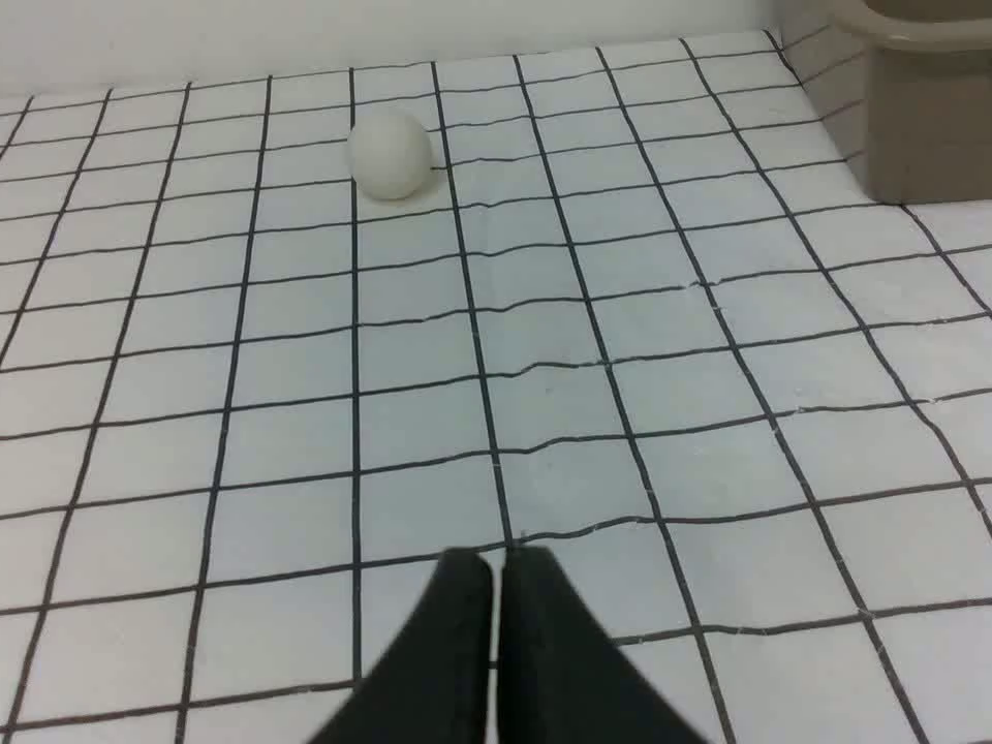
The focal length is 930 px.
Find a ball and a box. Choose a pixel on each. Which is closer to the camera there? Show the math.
Ball: pixel (391, 154), depth ≈ 42.3 cm
Box: pixel (978, 135), depth ≈ 36.2 cm
Comparison: 36.2 < 42.3
Answer: box
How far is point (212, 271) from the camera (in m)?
0.406
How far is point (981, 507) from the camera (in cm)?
28.6
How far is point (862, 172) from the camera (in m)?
0.408
